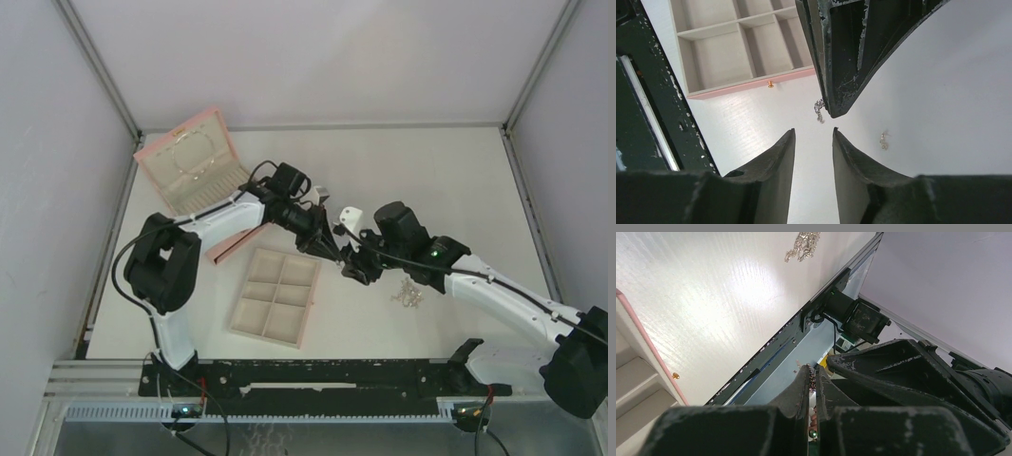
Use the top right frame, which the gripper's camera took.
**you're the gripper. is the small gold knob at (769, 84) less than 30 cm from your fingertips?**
Yes.

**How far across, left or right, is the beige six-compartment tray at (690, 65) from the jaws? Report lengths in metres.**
Just about 0.172 m to the left.

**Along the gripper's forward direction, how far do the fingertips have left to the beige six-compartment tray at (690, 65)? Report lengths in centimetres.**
14.5 cm from the fingertips.

